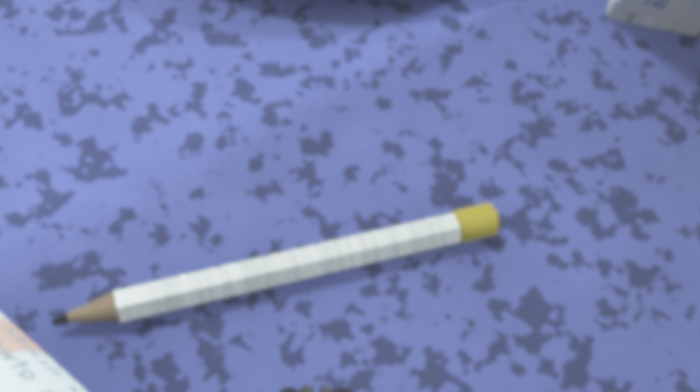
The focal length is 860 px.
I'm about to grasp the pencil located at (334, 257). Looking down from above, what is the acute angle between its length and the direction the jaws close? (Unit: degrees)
16°
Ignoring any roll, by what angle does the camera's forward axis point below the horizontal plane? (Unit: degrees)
58°
